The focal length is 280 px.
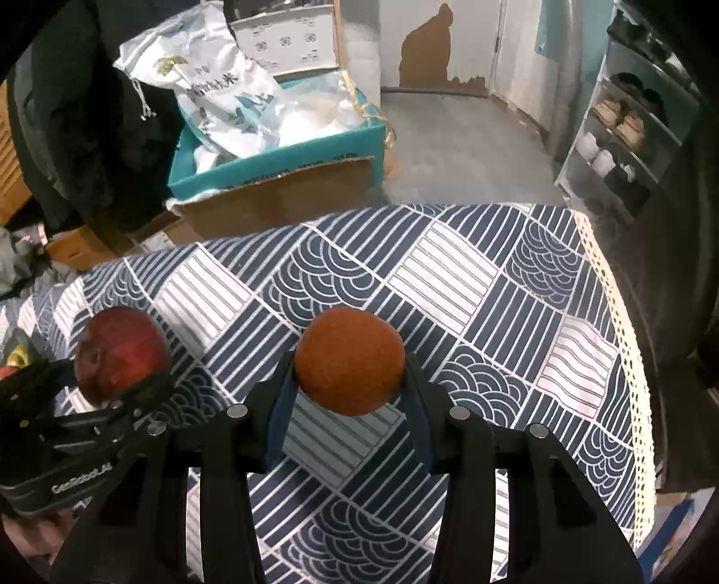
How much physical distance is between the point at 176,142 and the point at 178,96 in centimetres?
14.3

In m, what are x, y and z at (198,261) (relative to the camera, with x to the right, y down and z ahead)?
(-0.131, -0.026, 0.218)

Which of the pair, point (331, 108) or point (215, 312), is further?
point (331, 108)

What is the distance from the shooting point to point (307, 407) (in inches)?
7.30

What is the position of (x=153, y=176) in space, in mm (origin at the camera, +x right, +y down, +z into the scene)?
(-454, -268, 493)

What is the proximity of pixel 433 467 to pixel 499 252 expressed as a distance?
8.20 inches

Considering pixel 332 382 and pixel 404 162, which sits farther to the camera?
pixel 404 162

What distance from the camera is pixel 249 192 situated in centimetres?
39.6

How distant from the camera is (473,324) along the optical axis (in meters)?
0.202

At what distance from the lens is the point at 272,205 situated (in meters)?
0.436

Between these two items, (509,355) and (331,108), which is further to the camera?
(331,108)

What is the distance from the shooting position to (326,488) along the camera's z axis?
0.156m

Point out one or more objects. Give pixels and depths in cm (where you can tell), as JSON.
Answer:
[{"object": "teal-lined cardboard box", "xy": [279, 175], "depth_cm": 38.4}, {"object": "apple", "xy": [122, 351], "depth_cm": 11.7}, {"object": "shoe rack", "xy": [620, 148]}]

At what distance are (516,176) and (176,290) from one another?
1106 mm

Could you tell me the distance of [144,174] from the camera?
467 mm

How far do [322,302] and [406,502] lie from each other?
16.3 cm

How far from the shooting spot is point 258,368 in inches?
7.81

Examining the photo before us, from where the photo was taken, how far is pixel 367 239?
0.224 metres
